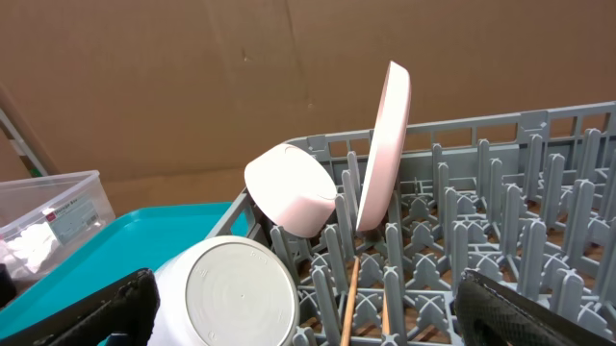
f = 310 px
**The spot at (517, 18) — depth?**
468 millimetres from the camera.

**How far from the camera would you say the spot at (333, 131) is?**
Its depth is about 622 millimetres.

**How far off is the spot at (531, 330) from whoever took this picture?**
65 millimetres.

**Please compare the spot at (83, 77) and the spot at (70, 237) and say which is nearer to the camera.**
The spot at (70, 237), it seems.

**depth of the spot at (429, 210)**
408 millimetres, roughly.

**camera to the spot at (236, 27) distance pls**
That's 569 millimetres.

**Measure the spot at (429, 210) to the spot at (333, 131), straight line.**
I get 272 millimetres.

